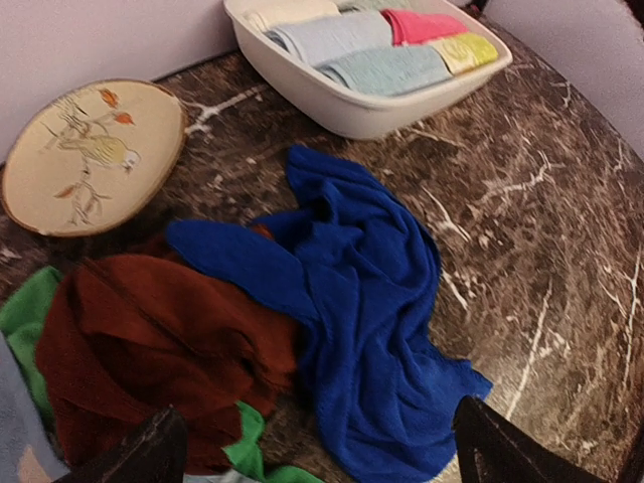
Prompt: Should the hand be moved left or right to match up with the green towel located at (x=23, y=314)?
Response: left

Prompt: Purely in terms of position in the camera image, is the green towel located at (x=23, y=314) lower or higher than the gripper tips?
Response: In the camera image, the green towel located at (x=23, y=314) appears higher than the gripper tips.

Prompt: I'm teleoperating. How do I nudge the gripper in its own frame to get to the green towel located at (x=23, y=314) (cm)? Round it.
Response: Shift 23cm left, 4cm down and 9cm forward.

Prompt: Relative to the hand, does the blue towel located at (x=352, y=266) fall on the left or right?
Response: Confirmed: right.

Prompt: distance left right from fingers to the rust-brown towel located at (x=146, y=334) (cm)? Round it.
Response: Maybe 8cm left.

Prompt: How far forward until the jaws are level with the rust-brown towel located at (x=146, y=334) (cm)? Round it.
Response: About 5cm, forward only.

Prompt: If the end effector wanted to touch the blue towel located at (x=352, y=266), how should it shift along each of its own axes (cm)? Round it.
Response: The gripper should go 3cm right, 4cm down and 18cm forward.

